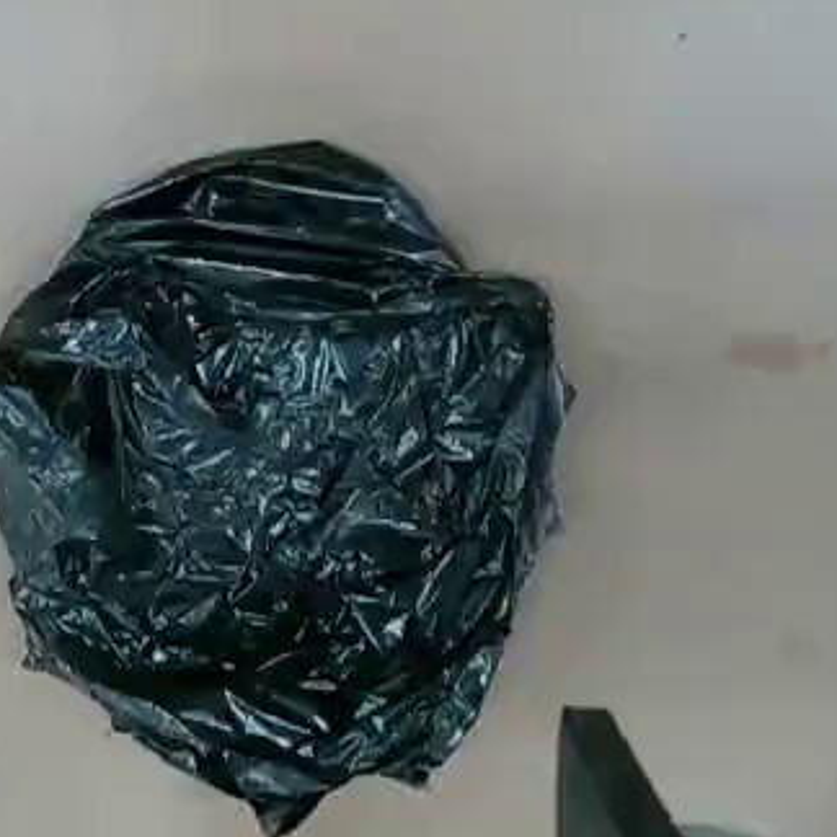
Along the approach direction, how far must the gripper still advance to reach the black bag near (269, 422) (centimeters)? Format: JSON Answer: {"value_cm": 43.1}
